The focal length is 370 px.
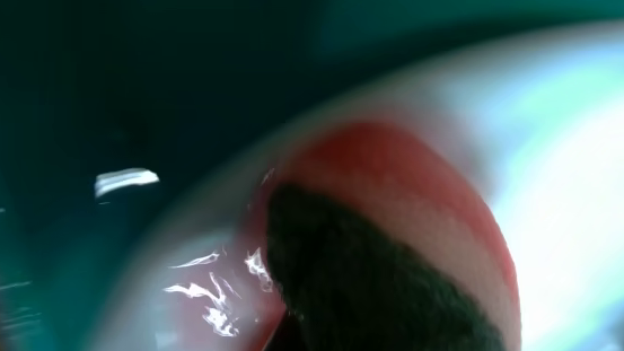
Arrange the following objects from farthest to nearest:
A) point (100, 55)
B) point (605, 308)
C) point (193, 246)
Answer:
point (605, 308) → point (193, 246) → point (100, 55)

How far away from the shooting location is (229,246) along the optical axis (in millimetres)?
87

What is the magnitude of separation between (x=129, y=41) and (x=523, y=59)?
2.88 inches

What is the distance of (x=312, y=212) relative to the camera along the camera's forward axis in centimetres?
7.9

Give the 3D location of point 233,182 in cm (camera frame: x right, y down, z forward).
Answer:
(-1.7, 0.1, 7.9)

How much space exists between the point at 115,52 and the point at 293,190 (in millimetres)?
42

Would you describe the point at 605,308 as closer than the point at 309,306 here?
No

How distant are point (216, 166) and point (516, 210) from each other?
0.244ft

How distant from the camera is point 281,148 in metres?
0.077

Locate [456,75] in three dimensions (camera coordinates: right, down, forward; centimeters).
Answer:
(2.9, -2.0, 7.2)

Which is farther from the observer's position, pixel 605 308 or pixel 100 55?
pixel 605 308

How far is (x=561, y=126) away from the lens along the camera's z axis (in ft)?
0.261

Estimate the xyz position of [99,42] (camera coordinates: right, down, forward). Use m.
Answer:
(-0.035, -0.022, 0.062)

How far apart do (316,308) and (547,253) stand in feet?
0.240

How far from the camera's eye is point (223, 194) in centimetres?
8.1

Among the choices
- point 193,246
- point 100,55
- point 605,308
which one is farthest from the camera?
point 605,308

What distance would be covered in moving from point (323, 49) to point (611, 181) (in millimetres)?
81

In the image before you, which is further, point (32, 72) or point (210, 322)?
point (210, 322)

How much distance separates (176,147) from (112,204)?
2.0 centimetres

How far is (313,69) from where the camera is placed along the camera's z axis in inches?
2.72

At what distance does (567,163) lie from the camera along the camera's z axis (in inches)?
3.34

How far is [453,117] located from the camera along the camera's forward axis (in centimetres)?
7.7

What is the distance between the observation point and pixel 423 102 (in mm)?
75
